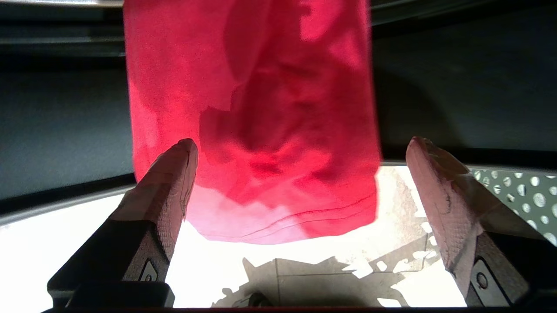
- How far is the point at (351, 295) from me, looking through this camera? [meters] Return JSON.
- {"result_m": 0.628}
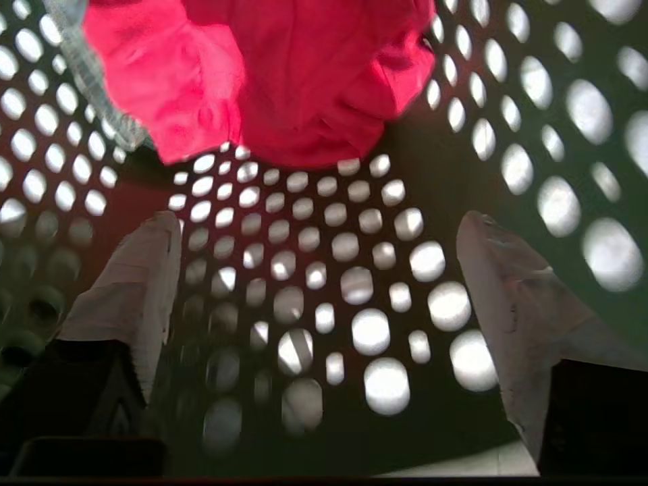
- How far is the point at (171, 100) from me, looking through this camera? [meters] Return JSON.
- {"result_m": 0.333}
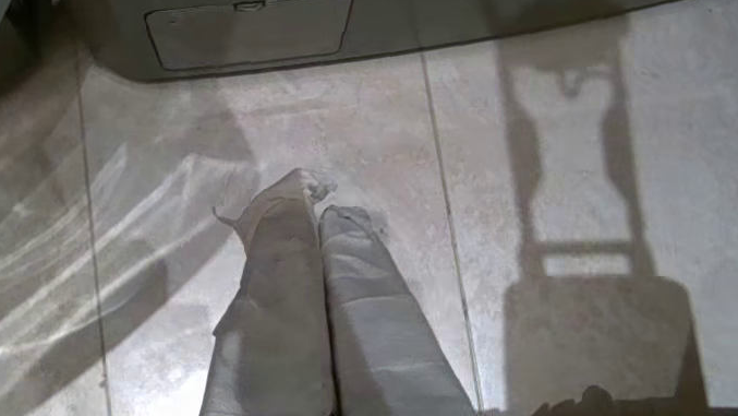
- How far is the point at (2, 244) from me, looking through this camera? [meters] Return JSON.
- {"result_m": 0.576}
